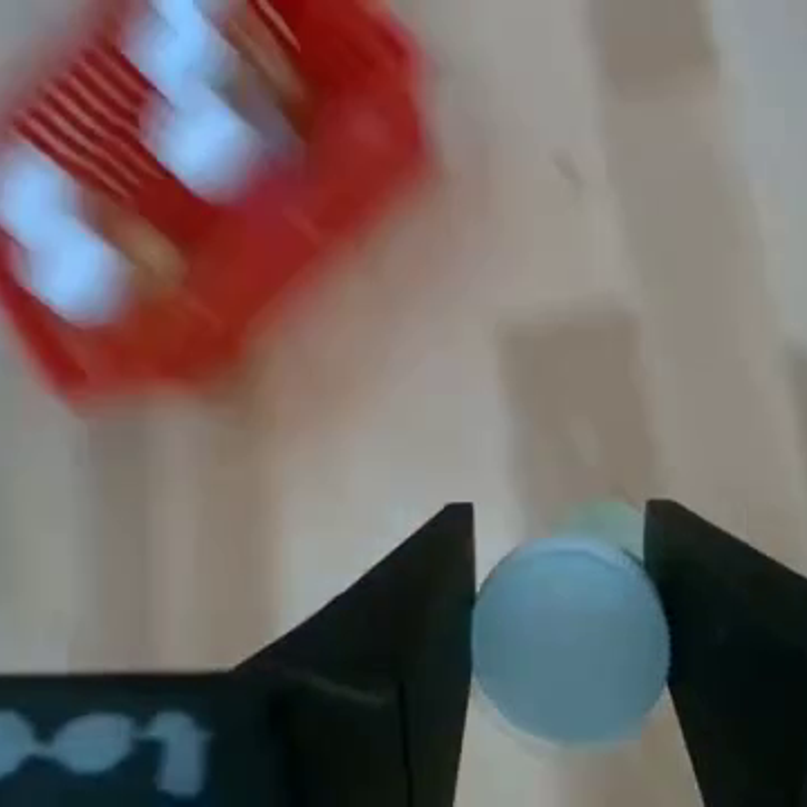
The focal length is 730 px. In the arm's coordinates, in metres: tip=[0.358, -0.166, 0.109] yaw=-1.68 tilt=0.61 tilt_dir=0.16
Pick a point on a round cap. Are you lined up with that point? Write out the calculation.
Round cap: at (566, 671)
Going straight down, the gripper lands at: (570, 538)
Gap right in the image ≈ 0.001 m
Gap up in the image ≈ -0.017 m
Image right, in the arm's axes = (cos(yaw), sin(yaw)) = (cos(-1.68), sin(-1.68)) = (-0.109, -0.994)
Image up, in the arm's axes = (-sin(yaw), cos(yaw)) = (0.994, -0.109)
Move = gap right × image right + gap up × image up = 0.001 × (-0.109, -0.994) + (-0.017) × (0.994, -0.109) = (-0.017, 0.001) m
New position = tip + move = (0.358, -0.166) + (-0.017, 0.001) = (0.341, -0.165) m
Distance to move = √((-0.017)² + 0.001²) = 0.017 m
Lined up (within 0.02 m)? 0.017 < 0.02, so yes
